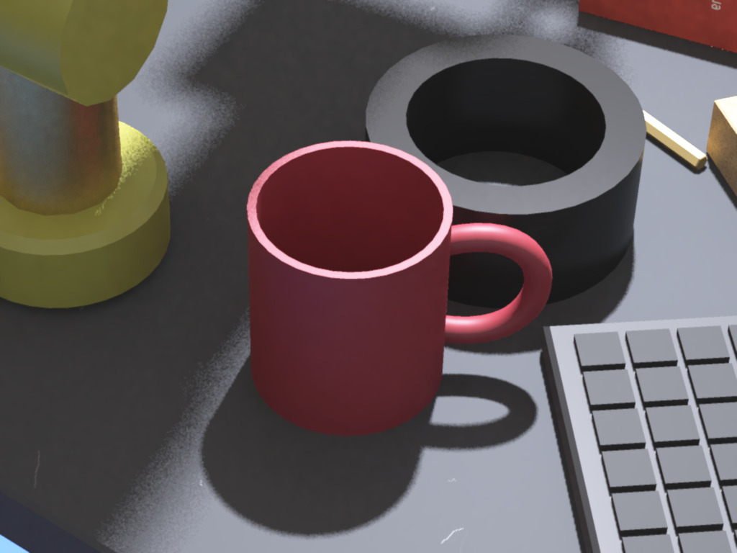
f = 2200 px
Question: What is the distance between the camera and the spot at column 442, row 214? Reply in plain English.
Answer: The distance from the camera to the spot at column 442, row 214 comes out to 75.9 centimeters.

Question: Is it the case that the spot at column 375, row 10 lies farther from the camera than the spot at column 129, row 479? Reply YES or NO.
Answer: YES

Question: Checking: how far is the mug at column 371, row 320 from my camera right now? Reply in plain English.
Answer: From the viewpoint of this photo, the mug at column 371, row 320 is 74.3 centimeters away.

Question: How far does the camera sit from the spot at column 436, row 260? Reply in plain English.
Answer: Along the camera's viewing axis, the spot at column 436, row 260 is 74.5 centimeters out.

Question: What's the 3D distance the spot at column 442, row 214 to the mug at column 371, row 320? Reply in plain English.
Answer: The real-world distance between the spot at column 442, row 214 and the mug at column 371, row 320 is approximately 4.6 centimeters.

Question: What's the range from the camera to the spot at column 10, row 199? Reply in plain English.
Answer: The camera sees the spot at column 10, row 199 at a depth of 81.4 centimeters.

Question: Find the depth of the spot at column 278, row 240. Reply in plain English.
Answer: The spot at column 278, row 240 is at a depth of 79.1 centimeters.

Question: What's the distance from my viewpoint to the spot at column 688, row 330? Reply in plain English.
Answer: The depth of the spot at column 688, row 330 is 80.0 centimeters.

